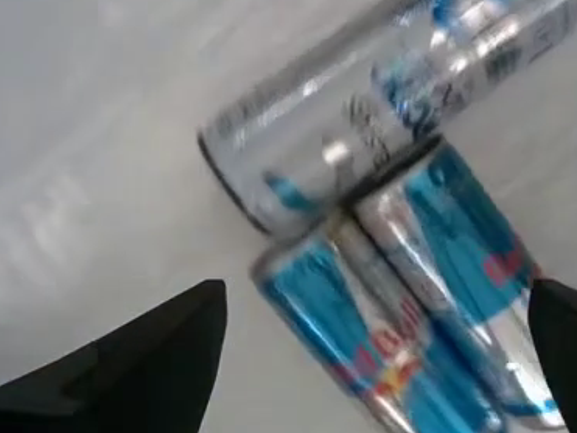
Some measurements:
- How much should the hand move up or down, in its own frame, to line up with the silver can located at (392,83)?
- Shift 3.7 cm up.
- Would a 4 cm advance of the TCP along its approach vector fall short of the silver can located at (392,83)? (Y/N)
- Y
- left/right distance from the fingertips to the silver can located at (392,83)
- Approximately 1.3 cm to the right.
